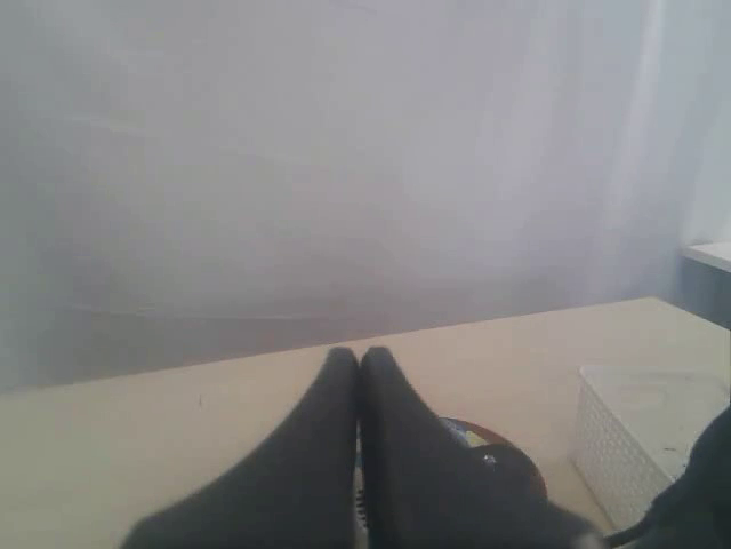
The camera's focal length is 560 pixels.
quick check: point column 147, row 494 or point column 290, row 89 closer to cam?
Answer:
Point column 147, row 494
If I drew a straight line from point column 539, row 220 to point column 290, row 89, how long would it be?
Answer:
480 mm
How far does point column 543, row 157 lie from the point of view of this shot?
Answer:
902 mm
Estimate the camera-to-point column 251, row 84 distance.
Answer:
697 mm
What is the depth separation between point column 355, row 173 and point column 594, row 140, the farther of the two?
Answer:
131 mm
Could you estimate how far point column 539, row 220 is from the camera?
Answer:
951 mm
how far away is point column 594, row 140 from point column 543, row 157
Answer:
99 mm
